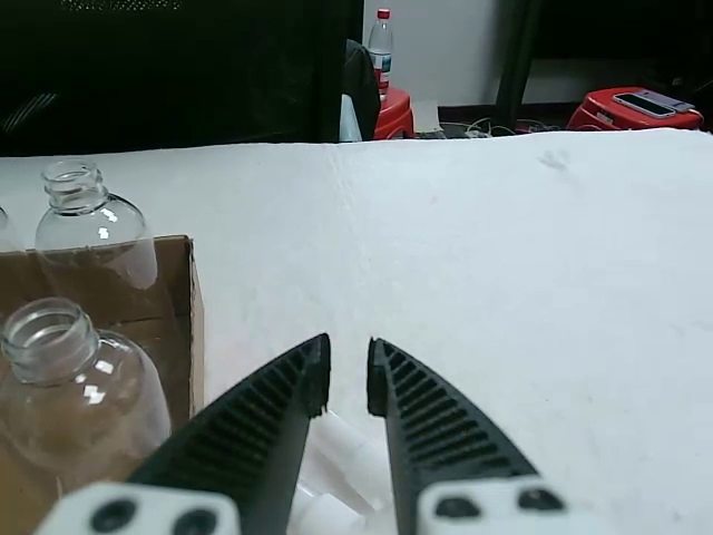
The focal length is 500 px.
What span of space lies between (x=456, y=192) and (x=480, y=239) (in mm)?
64

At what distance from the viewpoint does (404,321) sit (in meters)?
0.304

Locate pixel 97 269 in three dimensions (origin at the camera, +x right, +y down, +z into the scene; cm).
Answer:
(-11.2, 0.0, 20.9)

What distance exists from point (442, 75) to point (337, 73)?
1698mm

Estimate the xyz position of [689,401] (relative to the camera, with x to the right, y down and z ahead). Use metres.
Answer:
(0.170, 0.071, 0.267)

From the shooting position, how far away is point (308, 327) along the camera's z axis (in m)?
0.296

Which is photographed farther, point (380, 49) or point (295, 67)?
point (380, 49)

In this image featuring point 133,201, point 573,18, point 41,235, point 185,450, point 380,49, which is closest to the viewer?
point 185,450

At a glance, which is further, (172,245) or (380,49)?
(380,49)

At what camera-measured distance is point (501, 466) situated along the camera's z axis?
87mm

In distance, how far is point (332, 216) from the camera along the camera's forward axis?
38.5 centimetres

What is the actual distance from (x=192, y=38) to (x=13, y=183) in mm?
239

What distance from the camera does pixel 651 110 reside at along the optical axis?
1454 millimetres

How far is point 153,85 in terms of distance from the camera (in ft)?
1.836

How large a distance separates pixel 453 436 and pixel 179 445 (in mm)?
50

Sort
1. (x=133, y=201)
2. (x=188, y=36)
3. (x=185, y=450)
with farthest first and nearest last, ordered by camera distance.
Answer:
(x=188, y=36) → (x=133, y=201) → (x=185, y=450)

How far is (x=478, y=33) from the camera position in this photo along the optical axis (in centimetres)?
206.0

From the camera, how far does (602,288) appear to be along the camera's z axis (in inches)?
13.19

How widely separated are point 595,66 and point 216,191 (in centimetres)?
234.5

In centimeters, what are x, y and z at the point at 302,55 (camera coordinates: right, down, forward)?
(-7.7, -24.7, 58.4)

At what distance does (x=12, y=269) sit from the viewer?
23.5 cm

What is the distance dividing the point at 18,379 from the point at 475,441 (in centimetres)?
12.2

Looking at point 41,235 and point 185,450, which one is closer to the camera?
point 185,450
